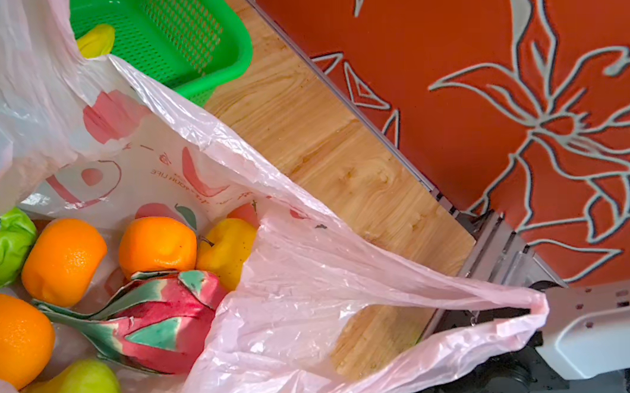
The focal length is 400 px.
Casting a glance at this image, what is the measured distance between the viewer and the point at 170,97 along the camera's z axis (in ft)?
0.78

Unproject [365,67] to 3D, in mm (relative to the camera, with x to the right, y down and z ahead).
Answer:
(77, -200, 733)

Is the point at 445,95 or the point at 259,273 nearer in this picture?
the point at 259,273

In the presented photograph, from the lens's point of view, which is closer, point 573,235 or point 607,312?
point 607,312

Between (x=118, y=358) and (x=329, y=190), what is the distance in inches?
13.98

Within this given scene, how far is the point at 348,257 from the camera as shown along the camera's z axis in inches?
11.78

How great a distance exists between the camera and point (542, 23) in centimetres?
59.3

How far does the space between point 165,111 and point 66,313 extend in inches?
7.75

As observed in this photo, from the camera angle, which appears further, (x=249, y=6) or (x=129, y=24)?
(x=249, y=6)

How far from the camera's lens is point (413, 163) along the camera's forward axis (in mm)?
766

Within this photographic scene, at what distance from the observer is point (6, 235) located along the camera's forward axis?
29.2 cm

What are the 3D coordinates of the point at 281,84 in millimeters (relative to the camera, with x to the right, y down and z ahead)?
(-58, -160, 645)

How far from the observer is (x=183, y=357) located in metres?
0.30

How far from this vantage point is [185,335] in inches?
11.89

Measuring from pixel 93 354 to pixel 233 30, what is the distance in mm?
375

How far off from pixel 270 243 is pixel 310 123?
0.33 m

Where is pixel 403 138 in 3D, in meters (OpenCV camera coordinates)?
(0.145, -0.091, 0.756)

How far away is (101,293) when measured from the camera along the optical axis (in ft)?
1.14

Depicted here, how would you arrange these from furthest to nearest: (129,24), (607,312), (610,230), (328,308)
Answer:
(610,230) → (129,24) → (607,312) → (328,308)

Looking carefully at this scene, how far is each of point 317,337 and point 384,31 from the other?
0.53 meters

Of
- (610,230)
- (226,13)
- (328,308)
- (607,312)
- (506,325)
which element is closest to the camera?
(506,325)

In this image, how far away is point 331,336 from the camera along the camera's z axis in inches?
11.77
